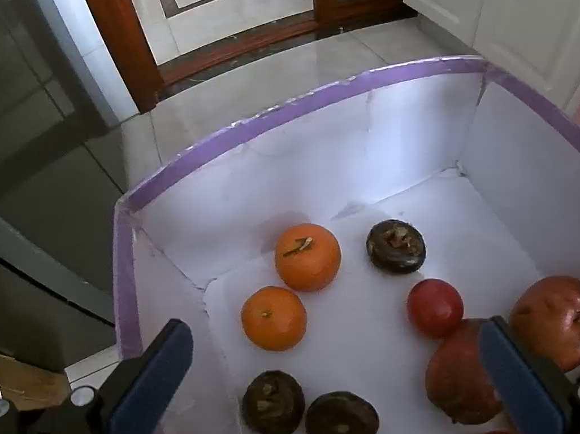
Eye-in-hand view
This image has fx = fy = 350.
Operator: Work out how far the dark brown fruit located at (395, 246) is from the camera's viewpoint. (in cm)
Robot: 23 cm or so.
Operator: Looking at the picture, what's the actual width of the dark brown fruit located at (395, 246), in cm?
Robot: 4 cm or so.
